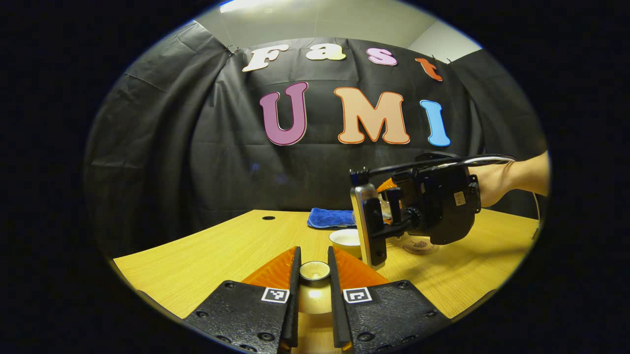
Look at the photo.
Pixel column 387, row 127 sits sixty-two centimetres from the camera.
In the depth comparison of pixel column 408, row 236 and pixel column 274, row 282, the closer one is pixel column 274, row 282.
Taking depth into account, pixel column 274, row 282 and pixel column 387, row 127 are seventy-four centimetres apart.
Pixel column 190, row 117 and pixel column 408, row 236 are ninety-seven centimetres apart.
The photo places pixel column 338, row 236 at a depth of twenty-seven centimetres.
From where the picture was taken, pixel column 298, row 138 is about sixty-four centimetres away.
